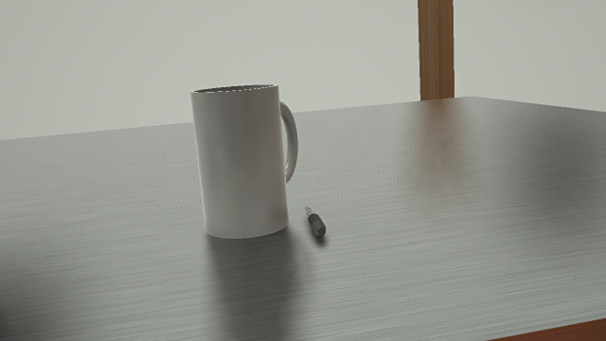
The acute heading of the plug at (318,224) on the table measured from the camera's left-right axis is 81 deg.
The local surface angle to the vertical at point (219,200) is 0 deg.
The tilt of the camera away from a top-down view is 78 deg.
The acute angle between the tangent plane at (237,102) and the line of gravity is 0 deg.
